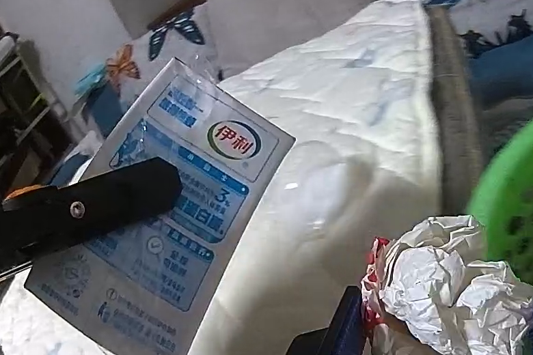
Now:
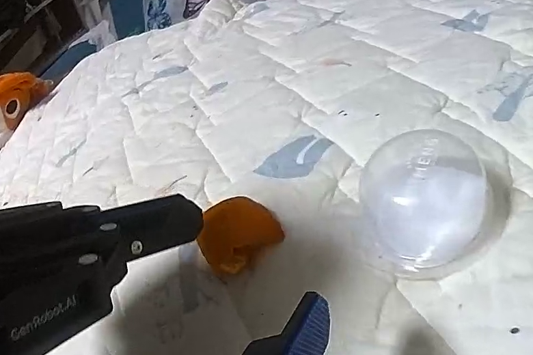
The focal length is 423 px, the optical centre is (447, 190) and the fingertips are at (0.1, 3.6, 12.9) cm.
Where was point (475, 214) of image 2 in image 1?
[344, 188]
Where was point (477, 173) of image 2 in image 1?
[345, 163]
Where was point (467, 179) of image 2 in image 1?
[337, 169]
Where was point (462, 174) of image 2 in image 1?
[334, 167]
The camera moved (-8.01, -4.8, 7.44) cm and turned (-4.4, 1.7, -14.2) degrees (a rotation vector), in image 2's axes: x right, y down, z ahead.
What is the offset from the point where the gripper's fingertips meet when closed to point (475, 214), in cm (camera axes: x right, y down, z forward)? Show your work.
Same point in image 1: (344, 188)
Lens distortion: small
Without the rotation = (344, 188) rotated by (4.4, -1.7, 14.2) degrees = (338, 128)
Shift in x = 338 − 475 = -137 px
Pixels from centre = 338 − 447 = -109 px
Depth = (focal length × move right − pixels from centre × move ahead) / shift = (423 × (-8.01) − (-109) × 7.44) / (-137) = (-3388.23 − (-810.96)) / (-137) = -2577.27 / (-137) = 18.8 cm
Right of the camera = (x − centre x) × depth / focal length = (475 − 447) × 18.8 / 423 = 1.2 cm
Down from the camera = (y − centre y) × depth / focal length = (214 − 190) × 18.8 / 423 = 1.1 cm
Offset = (right, down, depth) − fingertips = (1.2, 1.1, 18.8) − (0.1, 3.6, 12.9) = (1.1, -2.5, 5.9) cm
If I closed now, would that point be between the fingertips? no
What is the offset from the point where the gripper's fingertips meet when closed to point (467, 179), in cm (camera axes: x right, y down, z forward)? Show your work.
Same point in image 1: (337, 169)
Lens distortion: small
Without the rotation = (337, 169) rotated by (4.4, -1.7, 14.2) degrees = (335, 108)
Shift in x = 335 − 467 = -132 px
Pixels from centre = 335 − 447 = -112 px
Depth = (focal length × move right − pixels from centre × move ahead) / shift = (423 × (-8.01) − (-112) × 7.44) / (-132) = (-3388.23 − (-833.28)) / (-132) = -2554.95 / (-132) = 19.4 cm
Right of the camera = (x − centre x) × depth / focal length = (467 − 447) × 19.4 / 423 = 0.9 cm
Down from the camera = (y − centre y) × depth / focal length = (179 − 190) × 19.4 / 423 = -0.5 cm
Offset = (right, down, depth) − fingertips = (0.9, -0.5, 19.4) − (0.1, 3.6, 12.9) = (0.8, -4.1, 6.5) cm
If I closed now, would that point be between the fingertips? no
